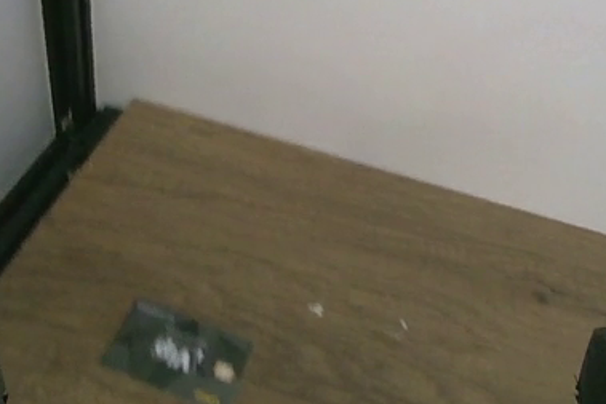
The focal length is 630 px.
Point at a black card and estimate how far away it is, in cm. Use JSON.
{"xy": [170, 350], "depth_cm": 40.1}
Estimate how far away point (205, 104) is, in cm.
56.6
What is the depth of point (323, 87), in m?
0.520
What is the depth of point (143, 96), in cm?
58.1
